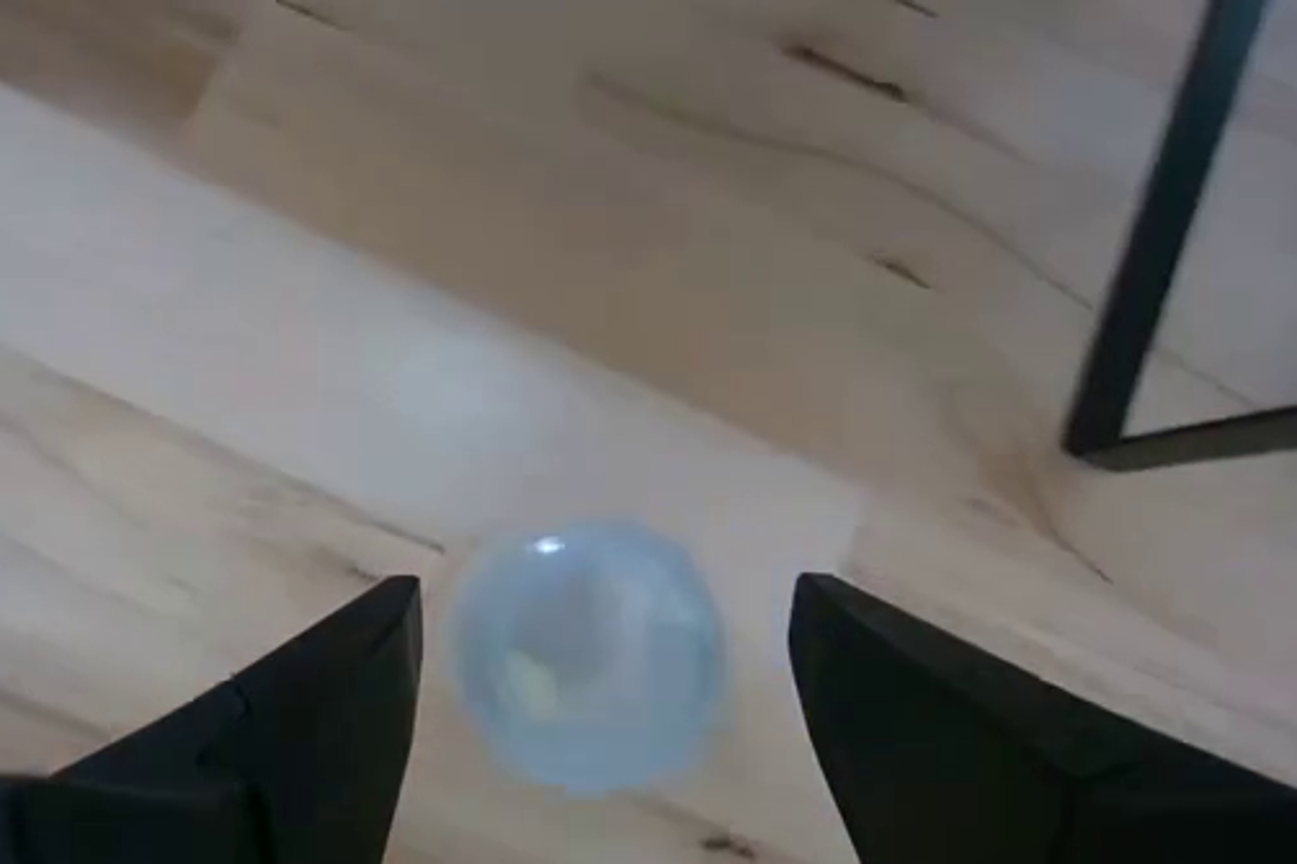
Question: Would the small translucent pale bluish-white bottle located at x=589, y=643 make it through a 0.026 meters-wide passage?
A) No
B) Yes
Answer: A

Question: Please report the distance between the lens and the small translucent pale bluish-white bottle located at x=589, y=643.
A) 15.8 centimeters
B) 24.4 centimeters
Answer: A

